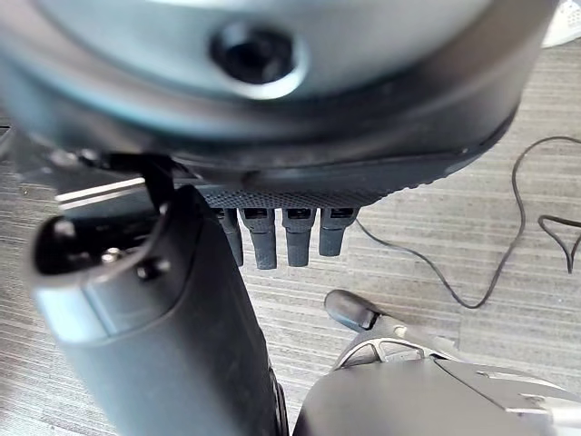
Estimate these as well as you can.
Query: whats closer to the camera the surface at (381, 300) or the surface at (479, 75)
Answer in a sentence.
Result: In the comparison between the surface at (381, 300) and the surface at (479, 75), the closer to the camera is the surface at (479, 75).
Query: The surface at (370, 239) is how far from the camera in millimeters? Answer in a sentence.
Result: Along the camera's viewing axis, the surface at (370, 239) is 641 mm out.
Query: Quick one: depth of the surface at (304, 251) in millimeters? Answer in a sentence.
Result: The range from the camera to the surface at (304, 251) is 180 mm.
Query: What depth does the camera see the surface at (358, 326) at in millimeters? Answer in a sentence.
Result: Measured from the camera, the surface at (358, 326) is 580 mm away.
